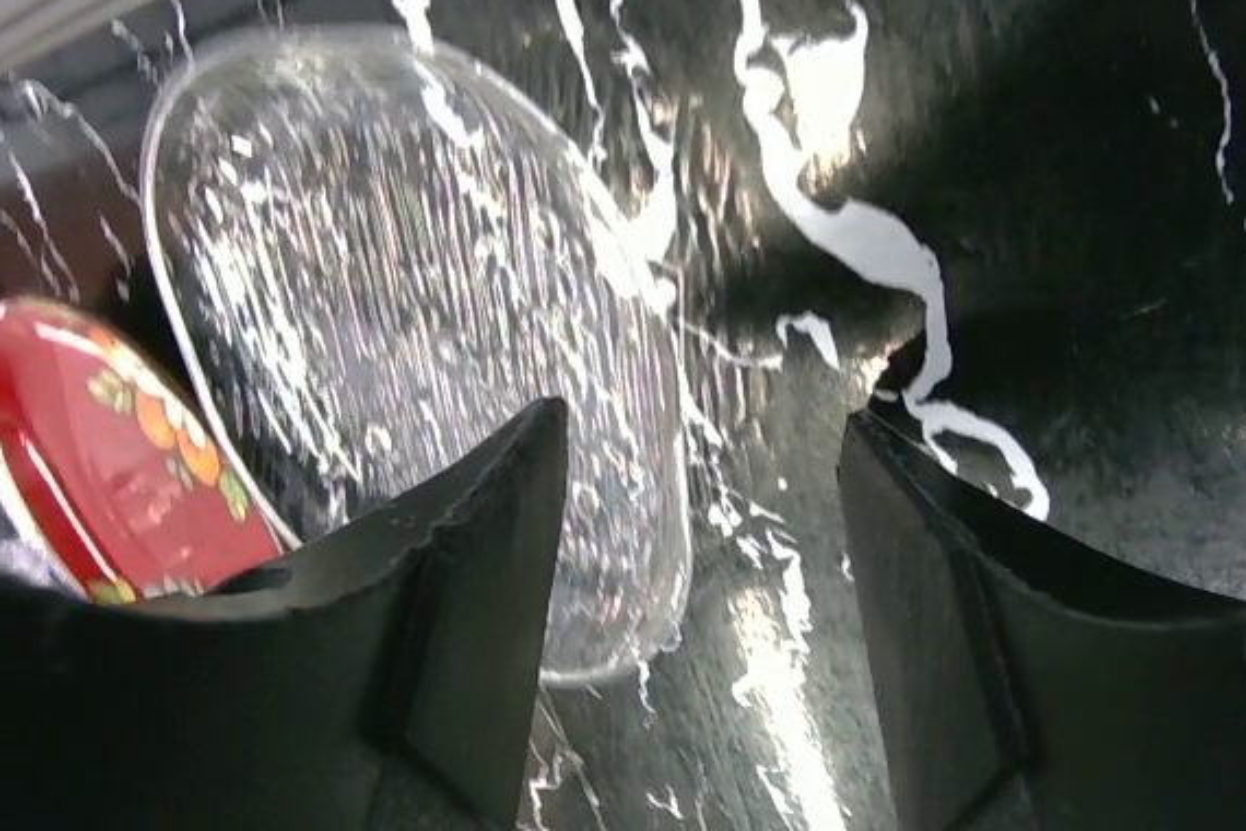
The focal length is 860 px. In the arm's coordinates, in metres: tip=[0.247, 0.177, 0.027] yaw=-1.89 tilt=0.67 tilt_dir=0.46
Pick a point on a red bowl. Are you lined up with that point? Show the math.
Red bowl: at (116, 482)
Going straight down, the gripper lands at: (741, 385)
Offset right in the picture ≈ -0.238 m
Offset up in the picture ≈ -0.092 m
Picture right, in the arm's axes = (cos(yaw), sin(yaw)) = (cos(-1.89), sin(-1.89)) = (-0.314, -0.949)
Picture up, in the arm's axes = (-sin(yaw), cos(yaw)) = (0.949, -0.314)
Move = offset right × picture right + offset up × picture up = -0.238 × (-0.314, -0.949) + (-0.092) × (0.949, -0.314) = (-0.013, 0.255) m
Goal = tip + move = (0.247, 0.177) + (-0.013, 0.255) = (0.234, 0.432) m
Length of the move = √((-0.013)² + 0.255²) = 0.255 m
Lined up (within 0.02 m)? 0.255 ≥ 0.02, so no
